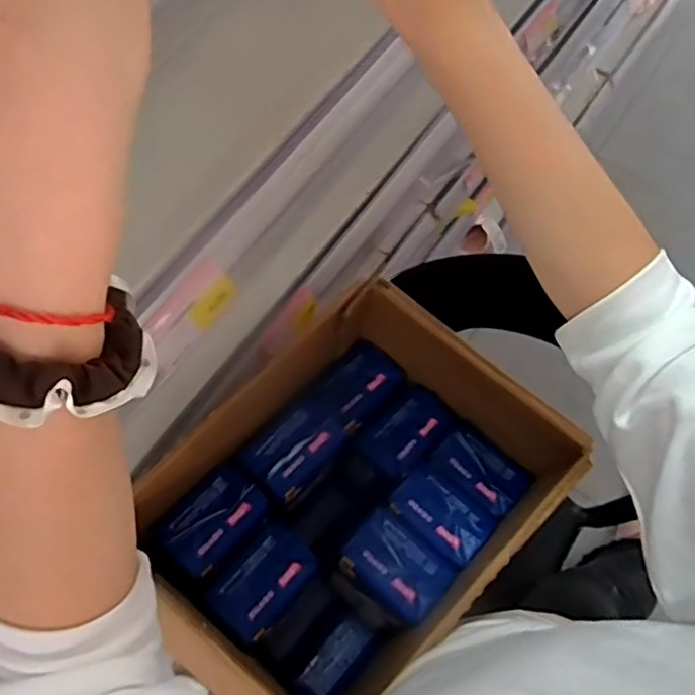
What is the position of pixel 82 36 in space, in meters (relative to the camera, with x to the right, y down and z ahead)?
(-0.065, -0.076, 0.156)

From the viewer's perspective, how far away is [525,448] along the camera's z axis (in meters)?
0.59

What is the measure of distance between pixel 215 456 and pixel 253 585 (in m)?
0.11

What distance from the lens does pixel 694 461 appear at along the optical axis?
12.14 inches

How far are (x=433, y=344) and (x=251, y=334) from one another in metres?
0.17

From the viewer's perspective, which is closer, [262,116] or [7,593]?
[7,593]

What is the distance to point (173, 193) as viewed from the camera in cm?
47.0

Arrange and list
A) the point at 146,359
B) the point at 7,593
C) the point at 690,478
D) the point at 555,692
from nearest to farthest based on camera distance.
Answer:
the point at 146,359 < the point at 7,593 < the point at 555,692 < the point at 690,478

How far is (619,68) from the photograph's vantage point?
5.484 feet

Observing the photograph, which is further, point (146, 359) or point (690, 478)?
point (690, 478)

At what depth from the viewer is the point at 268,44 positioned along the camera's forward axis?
0.44 meters

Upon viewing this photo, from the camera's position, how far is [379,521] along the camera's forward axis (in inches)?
21.61

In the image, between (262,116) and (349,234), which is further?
(349,234)

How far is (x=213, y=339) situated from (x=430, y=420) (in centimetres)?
21.7

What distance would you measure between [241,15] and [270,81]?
4.5 cm

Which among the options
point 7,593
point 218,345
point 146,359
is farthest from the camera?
point 218,345

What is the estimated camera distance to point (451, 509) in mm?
565

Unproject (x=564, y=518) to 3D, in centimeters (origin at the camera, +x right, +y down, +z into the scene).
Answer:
(29.8, 23.5, 88.0)

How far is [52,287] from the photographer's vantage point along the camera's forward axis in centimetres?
17.0

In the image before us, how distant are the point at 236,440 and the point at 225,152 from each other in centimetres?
22.9

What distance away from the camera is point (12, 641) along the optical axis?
0.768 feet

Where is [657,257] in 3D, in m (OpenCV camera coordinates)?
(0.167, -0.049, 0.344)

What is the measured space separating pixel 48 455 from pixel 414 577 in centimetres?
39.3
